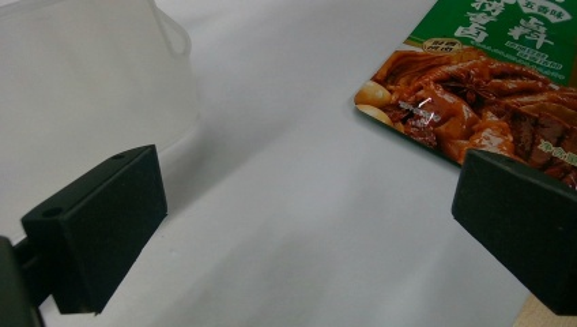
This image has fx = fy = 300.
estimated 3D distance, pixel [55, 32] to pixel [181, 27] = 6.1 in
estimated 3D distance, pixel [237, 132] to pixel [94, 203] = 4.8 in
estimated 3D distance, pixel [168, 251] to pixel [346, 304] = 3.3 in
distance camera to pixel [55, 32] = 3.5 in
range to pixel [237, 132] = 6.9 in
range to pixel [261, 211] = 5.8 in
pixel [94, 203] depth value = 2.2 in
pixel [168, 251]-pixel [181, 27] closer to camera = Pixel [168, 251]
